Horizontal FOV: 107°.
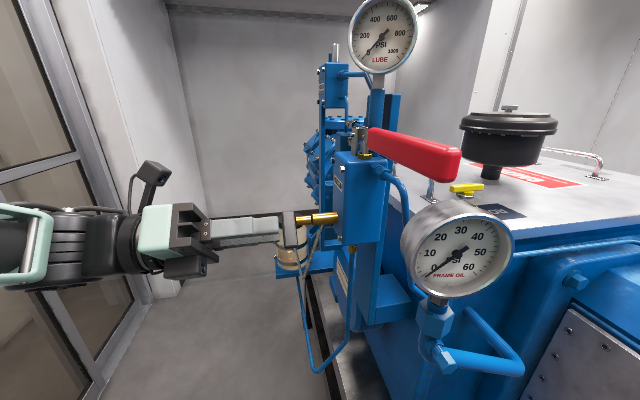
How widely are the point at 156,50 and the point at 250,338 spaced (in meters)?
2.13

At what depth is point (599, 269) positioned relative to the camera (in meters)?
0.32

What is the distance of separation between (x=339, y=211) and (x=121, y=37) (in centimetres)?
179.6

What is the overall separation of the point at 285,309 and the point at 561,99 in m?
2.60

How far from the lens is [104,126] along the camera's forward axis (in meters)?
1.29

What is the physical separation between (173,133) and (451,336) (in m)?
2.26

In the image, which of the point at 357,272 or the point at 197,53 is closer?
the point at 357,272

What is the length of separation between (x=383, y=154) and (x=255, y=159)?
258.6 centimetres

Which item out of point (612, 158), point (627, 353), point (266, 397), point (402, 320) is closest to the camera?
point (627, 353)

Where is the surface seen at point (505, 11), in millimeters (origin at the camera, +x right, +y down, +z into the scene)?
(1167, -1186, 1504)

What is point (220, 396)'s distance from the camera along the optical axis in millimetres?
1179

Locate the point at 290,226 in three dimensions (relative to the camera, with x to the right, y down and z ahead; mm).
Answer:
(-38, 34, 308)

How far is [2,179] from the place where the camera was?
883mm

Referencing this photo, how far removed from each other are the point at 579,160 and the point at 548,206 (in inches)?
103.11

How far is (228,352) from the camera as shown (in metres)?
1.39

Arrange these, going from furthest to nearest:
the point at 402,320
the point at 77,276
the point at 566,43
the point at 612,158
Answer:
1. the point at 612,158
2. the point at 566,43
3. the point at 402,320
4. the point at 77,276

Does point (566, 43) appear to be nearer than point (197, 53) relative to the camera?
Yes

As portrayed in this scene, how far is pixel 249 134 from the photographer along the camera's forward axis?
2543mm

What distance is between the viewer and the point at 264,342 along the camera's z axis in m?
1.44

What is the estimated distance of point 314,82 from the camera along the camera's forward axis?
8.134 feet

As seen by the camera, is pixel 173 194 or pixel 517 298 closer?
pixel 517 298

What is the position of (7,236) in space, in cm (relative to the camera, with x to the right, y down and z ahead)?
(-25.5, 3.0, 19.5)

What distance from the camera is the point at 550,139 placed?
6.400 feet
